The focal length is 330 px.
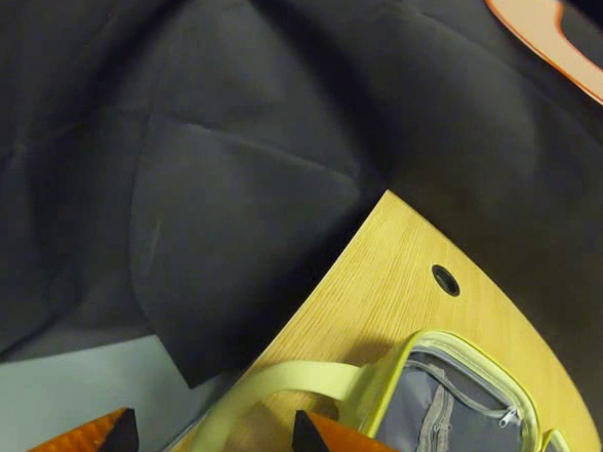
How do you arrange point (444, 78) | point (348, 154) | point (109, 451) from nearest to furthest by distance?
point (109, 451) < point (444, 78) < point (348, 154)

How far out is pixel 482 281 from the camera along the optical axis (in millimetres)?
530

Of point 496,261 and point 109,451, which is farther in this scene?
point 496,261

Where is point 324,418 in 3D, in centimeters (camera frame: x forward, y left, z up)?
(12.4, -1.5, -9.6)

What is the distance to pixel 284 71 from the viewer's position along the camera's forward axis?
1.597ft

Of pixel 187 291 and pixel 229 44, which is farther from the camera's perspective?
pixel 187 291

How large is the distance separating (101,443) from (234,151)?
1.798 ft

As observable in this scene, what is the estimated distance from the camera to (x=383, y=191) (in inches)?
22.99

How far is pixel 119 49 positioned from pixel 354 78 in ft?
1.151

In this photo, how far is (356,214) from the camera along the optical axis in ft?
2.046

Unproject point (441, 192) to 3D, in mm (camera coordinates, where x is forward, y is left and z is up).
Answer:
(520, -238, 73)

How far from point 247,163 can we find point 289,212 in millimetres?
129

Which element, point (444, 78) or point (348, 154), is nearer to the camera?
point (444, 78)

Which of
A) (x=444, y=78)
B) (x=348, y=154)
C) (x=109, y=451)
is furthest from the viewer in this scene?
(x=348, y=154)

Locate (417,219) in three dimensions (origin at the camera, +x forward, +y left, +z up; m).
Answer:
(0.550, -0.204, 0.019)

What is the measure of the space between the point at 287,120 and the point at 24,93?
1.334 feet

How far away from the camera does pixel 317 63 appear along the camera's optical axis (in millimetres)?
470

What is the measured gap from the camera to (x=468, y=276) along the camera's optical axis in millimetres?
511

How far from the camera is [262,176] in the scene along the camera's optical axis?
1.935 ft

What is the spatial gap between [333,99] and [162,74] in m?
0.276

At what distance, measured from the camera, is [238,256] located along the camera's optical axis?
2.064ft

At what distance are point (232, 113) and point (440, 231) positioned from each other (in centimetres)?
42.5

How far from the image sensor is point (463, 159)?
0.465 meters
